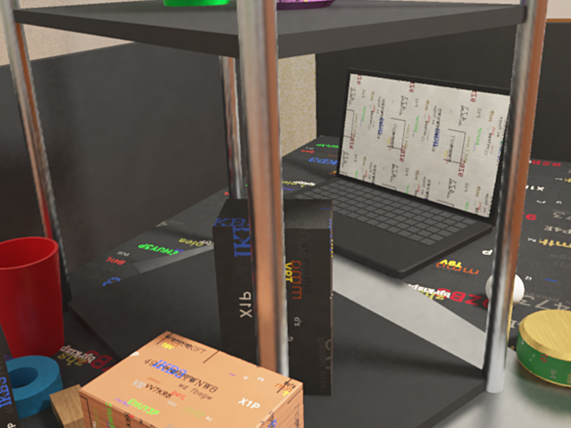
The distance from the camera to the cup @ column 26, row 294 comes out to 23.3 inches.
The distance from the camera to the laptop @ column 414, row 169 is 37.9 inches.
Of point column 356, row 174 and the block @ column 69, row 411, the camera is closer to the block @ column 69, row 411.
